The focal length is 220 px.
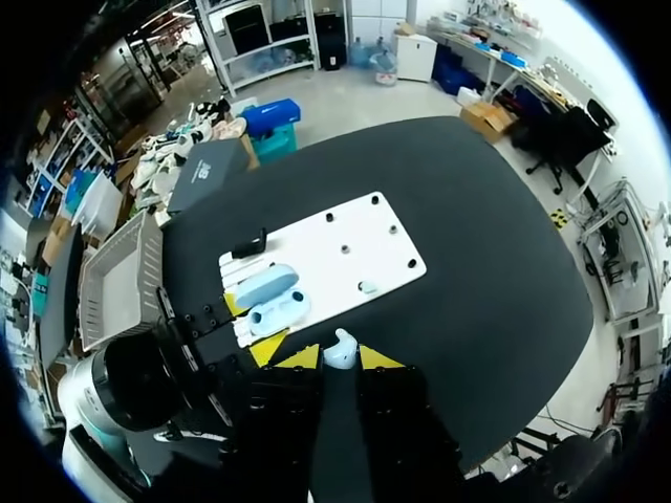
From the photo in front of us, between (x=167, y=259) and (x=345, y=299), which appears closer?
(x=345, y=299)

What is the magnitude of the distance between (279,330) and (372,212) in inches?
10.09

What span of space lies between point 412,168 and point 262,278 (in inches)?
14.63

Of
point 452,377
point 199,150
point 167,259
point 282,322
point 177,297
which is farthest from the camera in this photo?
point 199,150

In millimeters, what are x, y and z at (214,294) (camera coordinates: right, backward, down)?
(-210, -324, 53)

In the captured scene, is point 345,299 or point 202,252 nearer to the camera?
point 345,299

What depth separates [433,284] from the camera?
0.309 meters

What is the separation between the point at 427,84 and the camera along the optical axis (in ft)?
6.104

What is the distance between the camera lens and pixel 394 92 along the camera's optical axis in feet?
5.772

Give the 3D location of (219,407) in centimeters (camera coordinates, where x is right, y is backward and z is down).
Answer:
(-10.3, -13.9, 12.3)

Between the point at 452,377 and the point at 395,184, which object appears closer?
the point at 452,377

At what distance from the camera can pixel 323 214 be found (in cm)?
35.1

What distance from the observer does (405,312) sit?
0.298 m

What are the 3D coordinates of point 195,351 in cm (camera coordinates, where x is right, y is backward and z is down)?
(-12.5, -15.0, 7.7)

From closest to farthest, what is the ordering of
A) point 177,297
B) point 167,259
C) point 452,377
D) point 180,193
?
point 452,377
point 177,297
point 167,259
point 180,193

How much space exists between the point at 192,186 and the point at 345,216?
572 mm

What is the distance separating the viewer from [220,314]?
0.487ft

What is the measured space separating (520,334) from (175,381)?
461mm

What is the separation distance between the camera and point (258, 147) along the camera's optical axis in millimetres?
1089

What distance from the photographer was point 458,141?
418mm

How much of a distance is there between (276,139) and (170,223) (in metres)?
0.938

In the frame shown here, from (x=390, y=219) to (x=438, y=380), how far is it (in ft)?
0.846

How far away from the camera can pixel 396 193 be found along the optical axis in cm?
36.7
